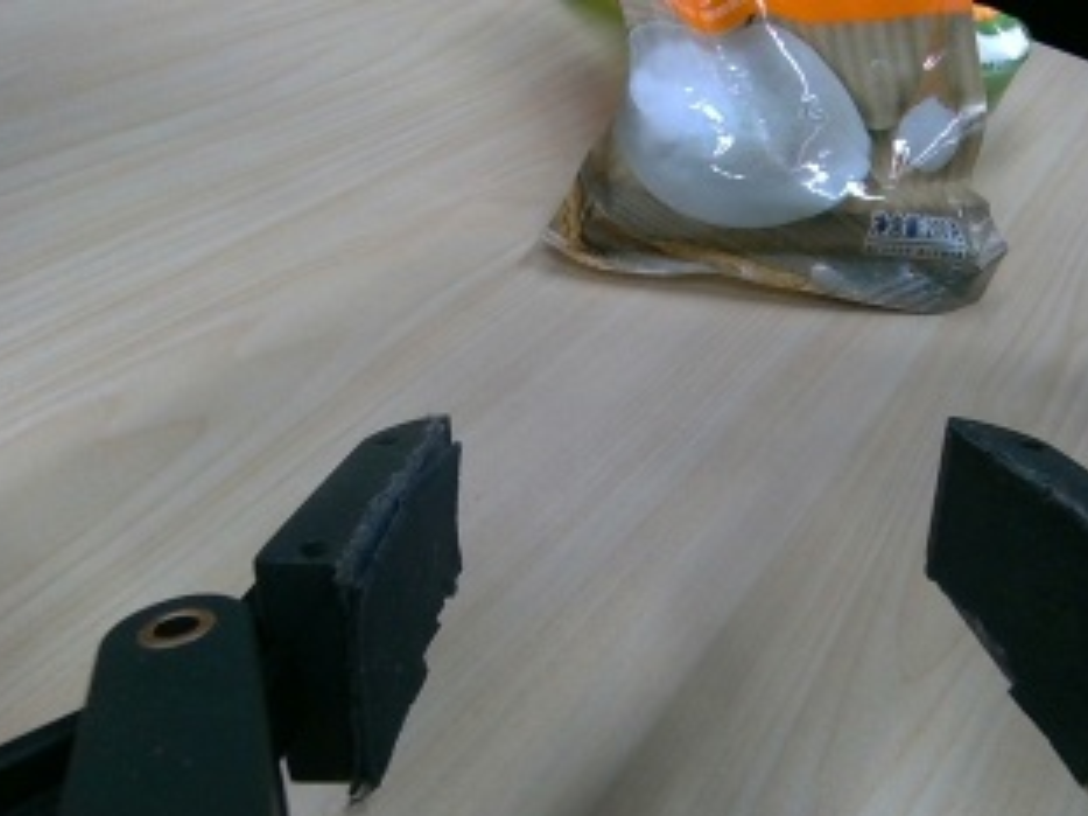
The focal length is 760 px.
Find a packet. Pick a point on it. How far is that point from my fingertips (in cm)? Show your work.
Where the fingertips would meet: at (694, 471), depth ≈ 11.4 cm
Packet: at (774, 169), depth ≈ 23.2 cm
Ahead = object depth - fingertip depth = 23.2 - 11.4 = 11.8 cm
Right of the fingertips ≈ 3.5 cm
Down from the fingertips ≈ -8.4 cm
Total distance = √(ahead² + right² + down²) = √(11.8² + 3.5² + (-8.4)²) = 14.9 cm
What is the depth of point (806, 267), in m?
0.241
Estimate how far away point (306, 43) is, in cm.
31.7
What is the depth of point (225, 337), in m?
0.208
